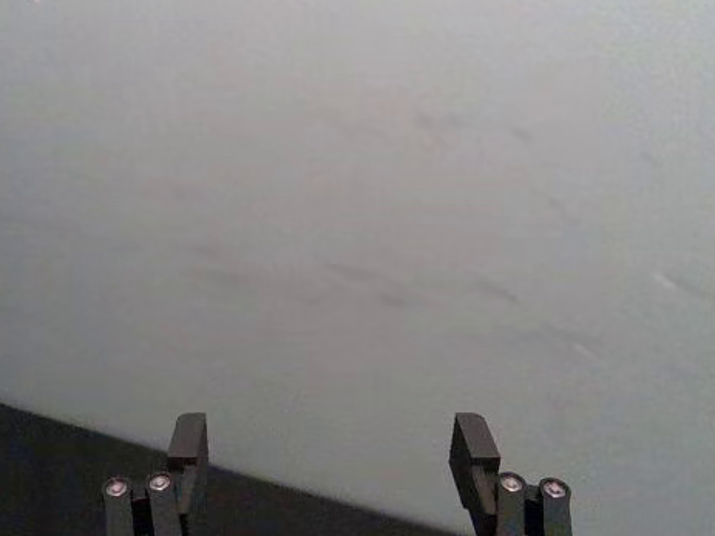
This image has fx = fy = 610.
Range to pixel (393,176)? It's about 38.8 cm away.
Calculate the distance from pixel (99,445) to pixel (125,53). Just about 31.4 cm.
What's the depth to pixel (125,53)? I'd say 40.9 cm.
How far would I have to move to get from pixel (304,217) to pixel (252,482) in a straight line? About 21.2 cm apart.
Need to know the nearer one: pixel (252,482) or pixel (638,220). It looks like pixel (638,220) is nearer.
